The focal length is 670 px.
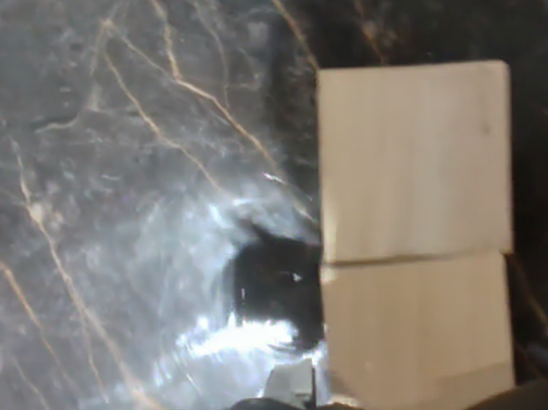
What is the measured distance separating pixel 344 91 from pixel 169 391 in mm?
141

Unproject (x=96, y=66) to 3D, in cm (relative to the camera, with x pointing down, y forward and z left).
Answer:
(-5.3, 26.8, 6.8)

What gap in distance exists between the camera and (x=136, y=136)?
0.880 feet

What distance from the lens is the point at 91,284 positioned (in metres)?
0.27

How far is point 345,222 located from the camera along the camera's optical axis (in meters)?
0.21

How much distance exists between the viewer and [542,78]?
260 mm

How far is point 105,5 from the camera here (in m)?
0.27

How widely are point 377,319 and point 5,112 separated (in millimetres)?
165

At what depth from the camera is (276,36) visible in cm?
26.4

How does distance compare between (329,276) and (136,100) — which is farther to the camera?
(136,100)

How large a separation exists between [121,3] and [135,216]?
3.24 inches

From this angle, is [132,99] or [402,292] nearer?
[402,292]

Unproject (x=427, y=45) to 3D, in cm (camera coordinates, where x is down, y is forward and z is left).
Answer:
(-6.2, 26.1, -6.0)

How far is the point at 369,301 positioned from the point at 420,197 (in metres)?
0.04

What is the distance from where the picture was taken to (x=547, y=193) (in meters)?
0.26

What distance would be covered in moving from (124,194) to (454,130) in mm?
132

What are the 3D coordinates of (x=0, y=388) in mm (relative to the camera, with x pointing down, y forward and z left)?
(72, 274, 107)

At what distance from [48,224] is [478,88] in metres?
0.17

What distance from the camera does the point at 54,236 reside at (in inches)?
10.67

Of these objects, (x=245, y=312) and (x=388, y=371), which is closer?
(x=388, y=371)

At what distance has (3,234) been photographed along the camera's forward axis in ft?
0.89
